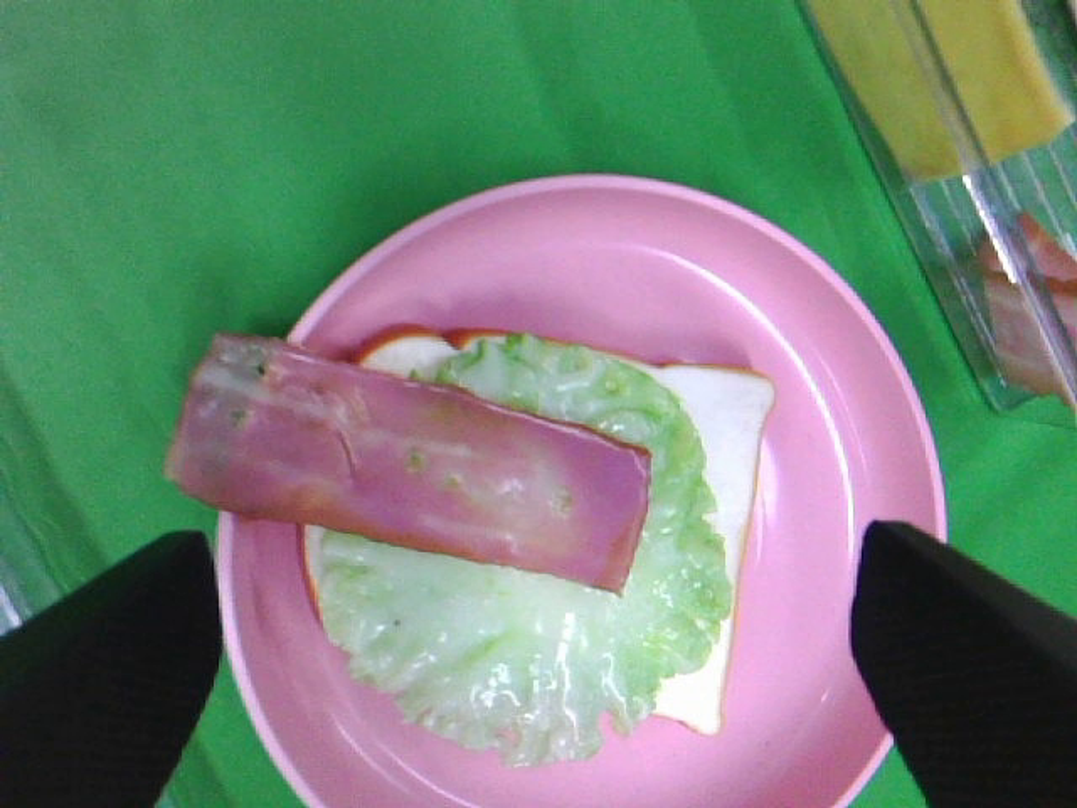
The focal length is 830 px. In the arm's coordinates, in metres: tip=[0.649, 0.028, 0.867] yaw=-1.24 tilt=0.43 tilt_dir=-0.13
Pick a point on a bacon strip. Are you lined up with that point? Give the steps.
Bacon strip: at (413, 463)
Spot straight below the gripper: (450, 492)
Gap right in the image ≈ -0.010 m
Gap up in the image ≈ 0.008 m
Image right, in the arm's axes = (cos(yaw), sin(yaw)) = (cos(-1.24), sin(-1.24)) = (0.325, -0.946)
Image up, in the arm's axes = (-sin(yaw), cos(yaw)) = (0.946, 0.325)
Move = gap right · image right + gap up · image up = -0.010 · (0.325, -0.946) + 0.008 · (0.946, 0.325) = (0.004, 0.012) m
Goal = tip + move = (0.649, 0.028) + (0.004, 0.012) = (0.653, 0.040) m
Distance to move = √(0.004² + 0.012²) = 0.013 m
Lined up (within 0.02 m)? 0.013 < 0.02, so yes
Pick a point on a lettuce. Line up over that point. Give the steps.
Lettuce: at (539, 647)
Spot straight below the gripper: (450, 492)
Gap right in the image ≈ 0.026 m
Gap up in the image ≈ -0.044 m
Image right, in the arm's axes = (cos(yaw), sin(yaw)) = (cos(-1.24), sin(-1.24)) = (0.325, -0.946)
Image up, in the arm's axes = (-sin(yaw), cos(yaw)) = (0.946, 0.325)
Move = gap right · image right + gap up · image up = 0.026 · (0.325, -0.946) + (-0.044) · (0.946, 0.325) = (-0.033, -0.039) m
Goal = tip + move = (0.649, 0.028) + (-0.033, -0.039) = (0.616, -0.011) m
Distance to move = √((-0.033)² + (-0.039)²) = 0.051 m
Lined up already (within 0.02 m)? 0.051 ≥ 0.02, so no
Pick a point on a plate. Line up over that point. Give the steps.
Plate: at (825, 354)
Spot straight below the gripper: (450, 492)
Gap right in the image ≈ 0.118 m
Gap up in the image ≈ 0.040 m
Image right, in the arm's axes = (cos(yaw), sin(yaw)) = (cos(-1.24), sin(-1.24)) = (0.325, -0.946)
Image up, in the arm's axes = (-sin(yaw), cos(yaw)) = (0.946, 0.325)
Move = gap right · image right + gap up · image up = 0.118 · (0.325, -0.946) + 0.040 · (0.946, 0.325) = (0.076, -0.099) m
Goal = tip + move = (0.649, 0.028) + (0.076, -0.099) = (0.725, -0.071) m
Distance to move = √(0.076² + (-0.099)²) = 0.125 m
Lined up already (within 0.02 m)? 0.125 ≥ 0.02, so no
